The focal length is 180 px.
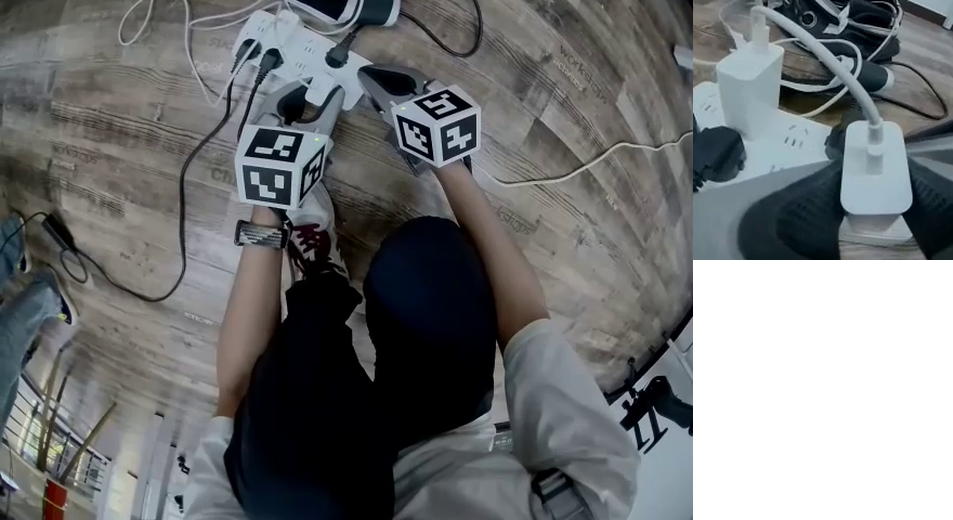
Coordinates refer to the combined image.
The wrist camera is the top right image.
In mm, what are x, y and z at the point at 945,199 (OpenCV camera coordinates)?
(45, 30, 64)

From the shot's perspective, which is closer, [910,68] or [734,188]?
[734,188]

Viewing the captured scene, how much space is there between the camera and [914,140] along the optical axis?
15.0 centimetres

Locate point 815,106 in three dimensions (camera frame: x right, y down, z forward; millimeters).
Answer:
(-11, -30, 245)

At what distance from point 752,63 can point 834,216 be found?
106mm

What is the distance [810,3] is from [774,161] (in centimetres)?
27.7

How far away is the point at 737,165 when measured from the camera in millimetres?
134

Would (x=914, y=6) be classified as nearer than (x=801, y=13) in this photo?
No

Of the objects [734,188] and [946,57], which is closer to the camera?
[734,188]

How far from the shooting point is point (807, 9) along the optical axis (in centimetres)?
29.4

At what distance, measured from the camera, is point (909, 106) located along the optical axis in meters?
0.284

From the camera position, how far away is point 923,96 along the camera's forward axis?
31.8 centimetres

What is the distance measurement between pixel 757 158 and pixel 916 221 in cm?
11.6

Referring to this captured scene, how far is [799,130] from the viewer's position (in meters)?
0.176

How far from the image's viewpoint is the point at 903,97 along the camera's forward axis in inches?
11.94

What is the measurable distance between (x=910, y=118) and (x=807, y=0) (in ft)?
0.894

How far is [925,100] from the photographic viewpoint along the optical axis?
0.312m
